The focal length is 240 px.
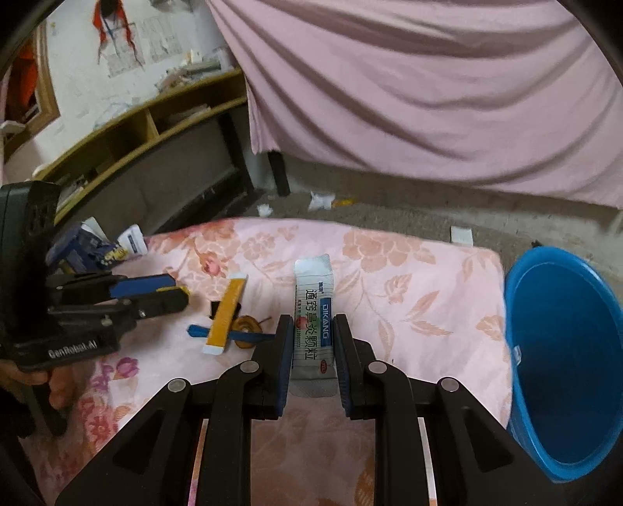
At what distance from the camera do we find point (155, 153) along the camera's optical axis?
87.6 centimetres

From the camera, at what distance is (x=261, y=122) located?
2.917 ft

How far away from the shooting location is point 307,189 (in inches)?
48.06

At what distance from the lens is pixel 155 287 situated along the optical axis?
169 mm

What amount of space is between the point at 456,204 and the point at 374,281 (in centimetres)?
90.5

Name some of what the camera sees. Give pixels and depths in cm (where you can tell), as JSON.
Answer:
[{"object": "hanging pink sheet", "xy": [428, 90], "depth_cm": 54.3}, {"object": "blue bucket", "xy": [565, 350]}, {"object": "brown round scrap", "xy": [246, 329], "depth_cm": 16.7}, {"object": "wooden shelf", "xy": [129, 132], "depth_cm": 60.8}, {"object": "white sachet", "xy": [314, 319], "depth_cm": 12.1}]

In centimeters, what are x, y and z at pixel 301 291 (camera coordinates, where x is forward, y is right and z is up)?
(13.3, -0.4, -1.8)

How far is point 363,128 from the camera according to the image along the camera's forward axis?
73.0 cm

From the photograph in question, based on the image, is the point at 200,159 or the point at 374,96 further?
the point at 200,159

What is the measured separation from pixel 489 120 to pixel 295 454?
0.877 metres

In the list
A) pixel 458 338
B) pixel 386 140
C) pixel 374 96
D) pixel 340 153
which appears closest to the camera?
pixel 458 338

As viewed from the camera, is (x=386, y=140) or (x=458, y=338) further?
(x=386, y=140)

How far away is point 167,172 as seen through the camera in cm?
96.5

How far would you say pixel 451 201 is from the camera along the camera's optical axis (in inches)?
33.12

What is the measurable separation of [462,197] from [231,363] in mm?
988

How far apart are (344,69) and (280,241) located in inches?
29.35

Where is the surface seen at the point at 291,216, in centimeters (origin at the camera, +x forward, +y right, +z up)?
(110.1, -7.9, 19.6)

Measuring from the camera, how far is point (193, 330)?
0.166 metres
